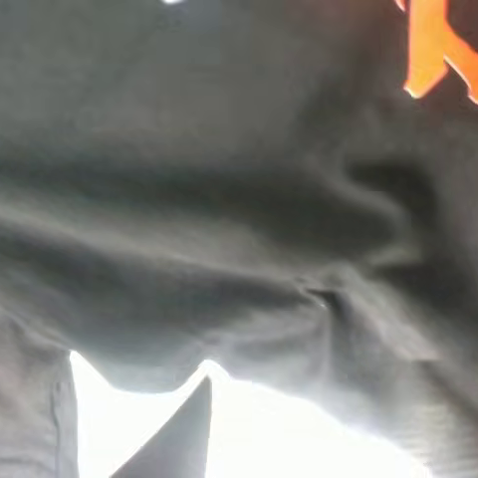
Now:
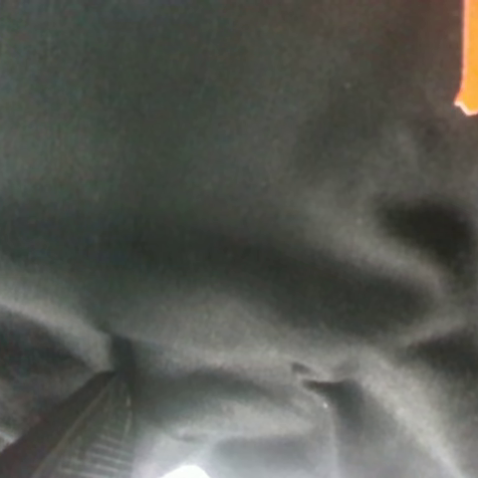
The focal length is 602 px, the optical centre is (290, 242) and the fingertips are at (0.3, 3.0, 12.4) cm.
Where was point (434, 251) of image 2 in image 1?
[395, 197]
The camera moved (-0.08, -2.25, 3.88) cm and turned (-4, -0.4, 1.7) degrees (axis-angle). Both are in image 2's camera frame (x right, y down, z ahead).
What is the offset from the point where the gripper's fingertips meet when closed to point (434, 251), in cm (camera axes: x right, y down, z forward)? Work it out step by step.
Same point in image 1: (395, 197)
Lens distortion: small
With the camera's turn undone = (395, 197) rotated by (4, 0.4, -1.7) degrees = (398, 151)
Disparity in y = 151 - 251 = -100 px
Pixels from centre = 151 - 242 = -91 px
Depth = (focal length * move down - pixels from centre * move ahead) / disparity = (602 * (-2.25) - (-91) * 3.88) / (-100) = (-1354.5 - (-353.08)) / (-100) = -1001.42 / (-100) = 10.0 cm
Right of the camera = (x - centre x) * depth / focal length = (434 - 290) * 10.0 / 602 = 2.4 cm
Down from the camera = (y - centre y) * depth / focal length = (251 - 242) * 10.0 / 602 = 0.1 cm
Offset = (right, down, depth) - fingertips = (2.4, 0.1, 10.0) - (0.3, 3.0, 12.4) = (2.1, -2.9, -2.4) cm
Between the fingers? no
